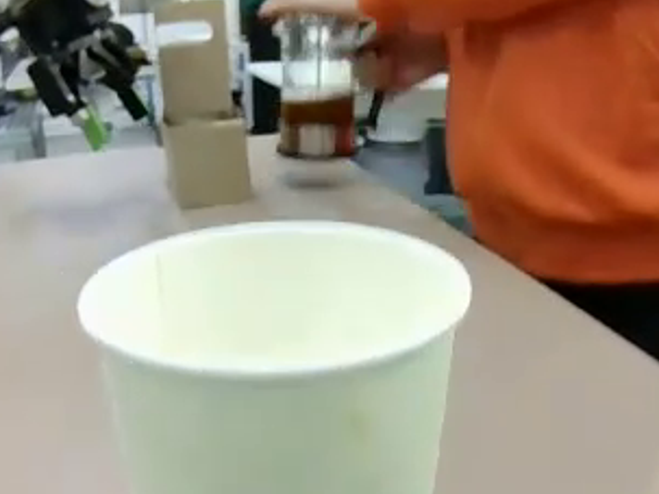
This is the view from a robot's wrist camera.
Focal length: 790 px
I'd like the distance from the camera to the drink @ 316,125. I need it in cm.

94.8 centimetres

I'd like the distance from the camera to the cup @ 277,440. I need it in cm.

14.4 centimetres

I'd like the distance from the camera to the surface at 292,453. I need it in cm.

14.5 centimetres

I'd like the distance from the camera to the surface at 61,31. I need it in cm.

74.6 centimetres

I'd like the distance from the camera to the surface at 510,109. I need it in cm.

67.2 centimetres

